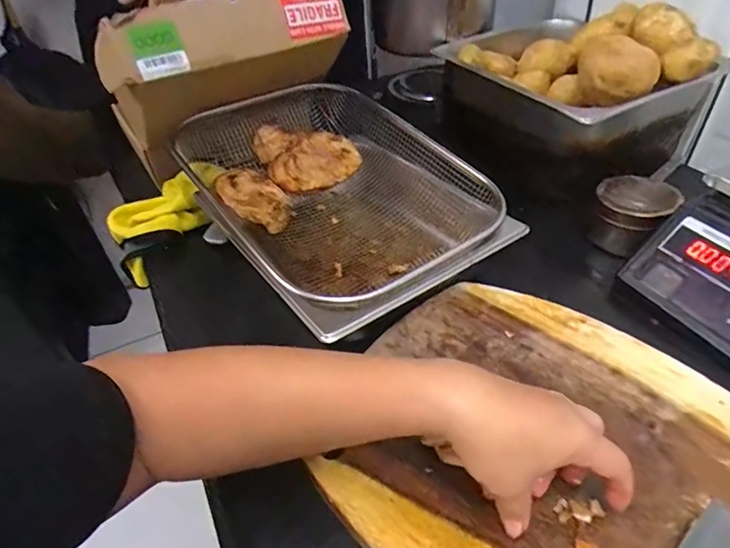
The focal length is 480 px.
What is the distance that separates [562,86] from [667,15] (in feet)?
0.485

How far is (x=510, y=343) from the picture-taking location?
1.446ft

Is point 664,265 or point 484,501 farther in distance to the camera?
point 664,265

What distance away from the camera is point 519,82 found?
66.4 centimetres

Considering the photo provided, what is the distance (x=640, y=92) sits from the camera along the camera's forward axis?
0.554 meters

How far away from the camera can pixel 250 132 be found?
64.9 cm

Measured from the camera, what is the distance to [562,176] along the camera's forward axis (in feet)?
2.014

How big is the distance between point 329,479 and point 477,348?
180 mm

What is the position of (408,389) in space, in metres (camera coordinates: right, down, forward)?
(0.026, 0.069, 0.283)

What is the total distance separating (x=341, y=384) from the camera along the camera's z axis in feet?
0.951

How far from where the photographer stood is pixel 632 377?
402mm

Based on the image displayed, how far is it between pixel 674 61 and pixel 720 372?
0.367 m

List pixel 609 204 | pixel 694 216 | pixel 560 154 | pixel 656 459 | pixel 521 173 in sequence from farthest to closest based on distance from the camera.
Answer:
pixel 521 173
pixel 560 154
pixel 609 204
pixel 694 216
pixel 656 459

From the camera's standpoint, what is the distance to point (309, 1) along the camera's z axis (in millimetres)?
569

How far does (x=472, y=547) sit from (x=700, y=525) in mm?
141

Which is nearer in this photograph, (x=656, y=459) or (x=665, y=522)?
(x=665, y=522)

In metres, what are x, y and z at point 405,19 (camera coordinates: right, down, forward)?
(0.069, -0.431, 0.807)

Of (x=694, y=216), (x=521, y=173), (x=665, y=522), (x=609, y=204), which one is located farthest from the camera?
(x=521, y=173)

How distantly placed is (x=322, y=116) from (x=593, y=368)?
1.598ft

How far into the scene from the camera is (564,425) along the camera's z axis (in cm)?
27.3

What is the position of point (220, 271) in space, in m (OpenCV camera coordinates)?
(-0.159, -0.003, 0.523)

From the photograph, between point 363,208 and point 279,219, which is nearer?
point 279,219

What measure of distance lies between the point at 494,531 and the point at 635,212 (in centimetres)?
37.6
